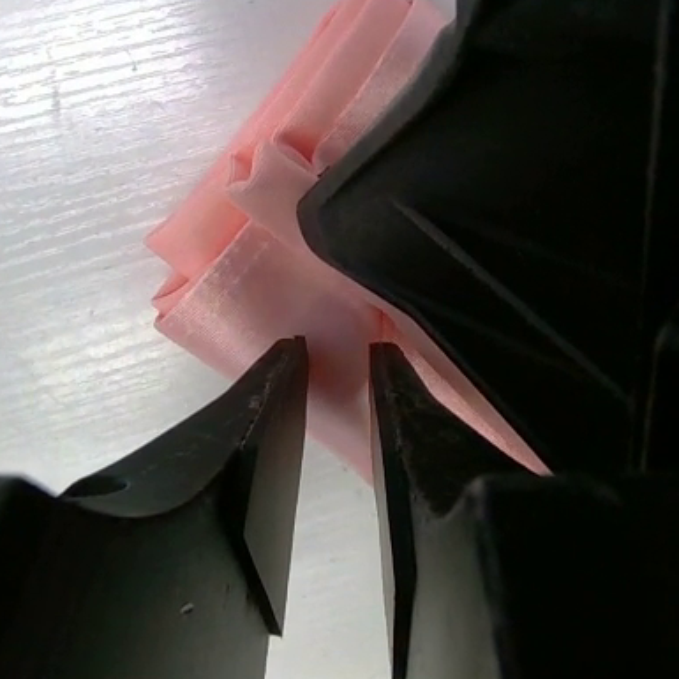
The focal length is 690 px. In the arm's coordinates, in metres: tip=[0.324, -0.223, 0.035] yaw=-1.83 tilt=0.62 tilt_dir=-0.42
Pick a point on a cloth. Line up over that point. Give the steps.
Cloth: pixel (246, 284)
Where the gripper would land: (333, 340)
Error right in the picture ≈ -0.019 m
Error up in the picture ≈ 0.013 m
Picture right, in the arm's axes = (cos(yaw), sin(yaw)) = (cos(-1.83), sin(-1.83)) = (-0.256, -0.967)
Picture up, in the arm's axes = (-sin(yaw), cos(yaw)) = (0.967, -0.256)
Move = error right × picture right + error up × picture up = -0.019 × (-0.256, -0.967) + 0.013 × (0.967, -0.256) = (0.017, 0.015) m
Target = tip + move = (0.324, -0.223) + (0.017, 0.015) = (0.341, -0.208) m
Distance to move = √(0.017² + 0.015²) = 0.023 m
Lined up before the move (within 0.02 m)? 0.023 ≥ 0.02, so no
